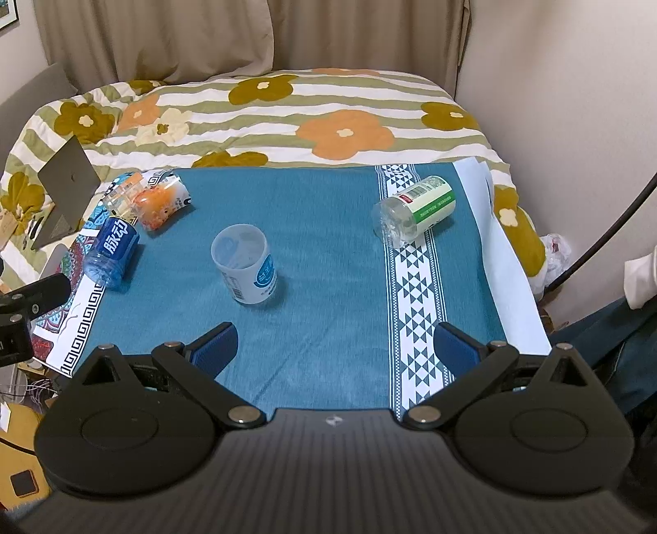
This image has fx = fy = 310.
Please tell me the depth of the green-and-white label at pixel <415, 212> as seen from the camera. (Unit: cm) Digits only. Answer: 35.0
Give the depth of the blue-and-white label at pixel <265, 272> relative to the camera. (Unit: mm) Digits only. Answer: 303
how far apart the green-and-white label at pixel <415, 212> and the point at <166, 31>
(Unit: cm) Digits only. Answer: 153.8
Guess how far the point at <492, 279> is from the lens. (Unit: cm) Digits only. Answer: 31.4
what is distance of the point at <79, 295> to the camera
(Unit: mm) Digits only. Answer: 334
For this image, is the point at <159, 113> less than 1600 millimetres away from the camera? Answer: Yes
